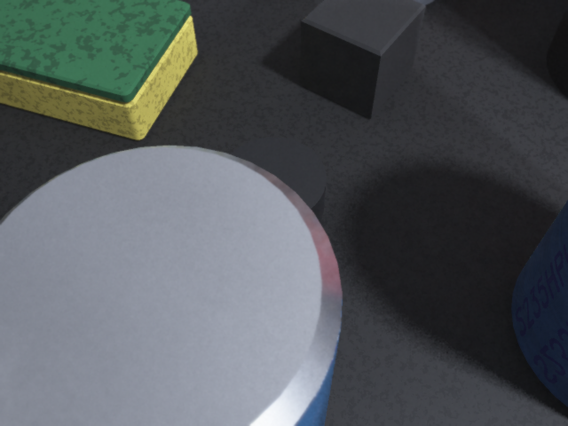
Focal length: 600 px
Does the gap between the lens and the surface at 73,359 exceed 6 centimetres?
Yep.
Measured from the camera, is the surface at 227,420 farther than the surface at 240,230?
Nope.
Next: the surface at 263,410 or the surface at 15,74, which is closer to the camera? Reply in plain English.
Looks like the surface at 263,410.
